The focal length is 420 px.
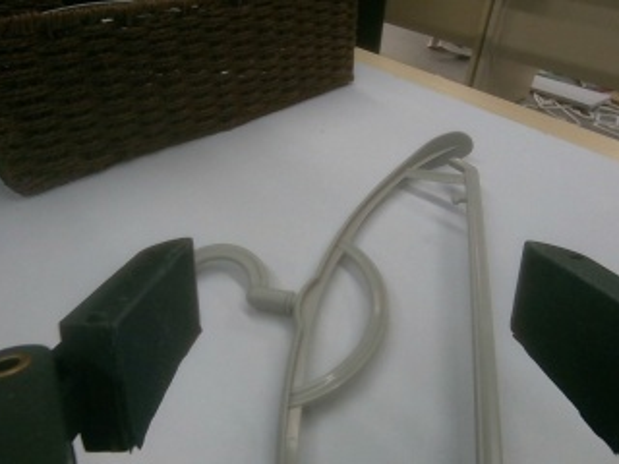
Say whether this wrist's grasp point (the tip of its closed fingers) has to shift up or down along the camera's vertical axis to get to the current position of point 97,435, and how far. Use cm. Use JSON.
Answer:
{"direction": "down", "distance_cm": 2.7}

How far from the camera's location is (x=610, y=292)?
74mm

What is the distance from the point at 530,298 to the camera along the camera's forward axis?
0.094 metres

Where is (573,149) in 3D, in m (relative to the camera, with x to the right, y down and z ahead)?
(0.253, -0.079, 0.396)

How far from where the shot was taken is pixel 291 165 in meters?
0.370

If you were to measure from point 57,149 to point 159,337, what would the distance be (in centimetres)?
30.5

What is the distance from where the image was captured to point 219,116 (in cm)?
40.5

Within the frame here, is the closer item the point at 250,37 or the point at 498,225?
the point at 498,225

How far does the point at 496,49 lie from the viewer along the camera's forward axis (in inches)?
61.62

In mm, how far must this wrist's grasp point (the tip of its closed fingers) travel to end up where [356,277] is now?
160

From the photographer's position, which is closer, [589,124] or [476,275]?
[476,275]

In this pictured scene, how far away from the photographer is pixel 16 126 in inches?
11.76

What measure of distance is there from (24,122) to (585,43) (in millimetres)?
1615

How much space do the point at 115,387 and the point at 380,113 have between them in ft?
1.398

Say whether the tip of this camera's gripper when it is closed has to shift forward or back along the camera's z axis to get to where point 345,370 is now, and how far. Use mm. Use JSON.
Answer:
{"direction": "forward", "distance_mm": 99}

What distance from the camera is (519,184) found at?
351mm

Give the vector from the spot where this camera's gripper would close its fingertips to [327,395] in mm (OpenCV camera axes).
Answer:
(-2, 74, 95)

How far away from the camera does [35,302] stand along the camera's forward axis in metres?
0.250

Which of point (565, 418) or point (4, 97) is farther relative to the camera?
point (4, 97)

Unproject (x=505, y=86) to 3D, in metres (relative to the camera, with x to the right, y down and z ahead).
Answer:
(0.870, -0.646, 1.838)

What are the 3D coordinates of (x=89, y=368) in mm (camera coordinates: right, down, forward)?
(-34, 21, 66)

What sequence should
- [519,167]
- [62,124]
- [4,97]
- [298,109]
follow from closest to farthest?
1. [4,97]
2. [62,124]
3. [519,167]
4. [298,109]

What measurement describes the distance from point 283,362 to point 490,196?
0.221 meters

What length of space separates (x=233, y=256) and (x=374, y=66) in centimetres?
42.0

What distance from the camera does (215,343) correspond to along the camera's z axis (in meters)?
0.231

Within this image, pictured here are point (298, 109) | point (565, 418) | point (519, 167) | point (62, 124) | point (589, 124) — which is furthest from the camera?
point (589, 124)

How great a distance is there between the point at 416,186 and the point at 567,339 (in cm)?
27.3
